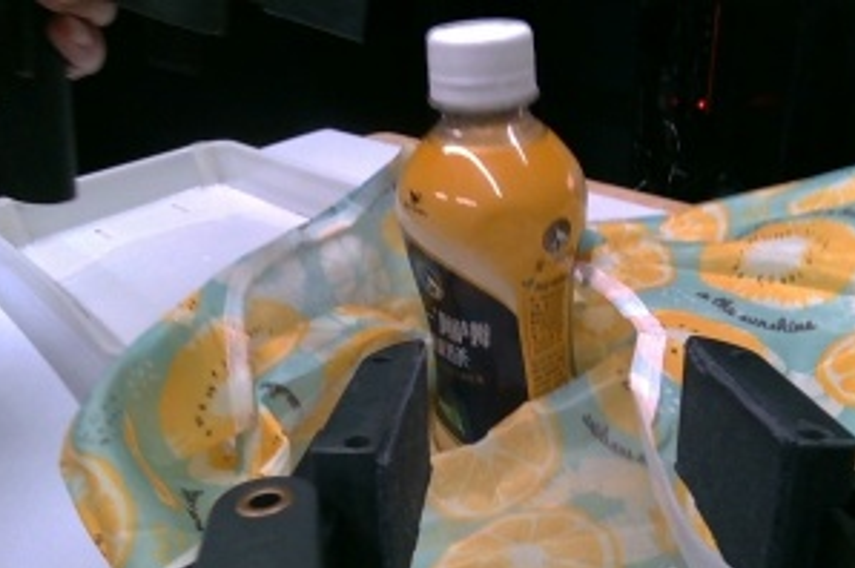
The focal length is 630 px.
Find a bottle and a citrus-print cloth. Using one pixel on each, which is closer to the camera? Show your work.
Bottle: at (489, 190), depth ≈ 17.6 cm
Citrus-print cloth: at (824, 271), depth ≈ 19.7 cm
Comparison: 17.6 < 19.7
Answer: bottle
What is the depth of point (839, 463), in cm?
6.9
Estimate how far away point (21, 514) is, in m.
0.261
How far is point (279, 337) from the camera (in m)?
0.237
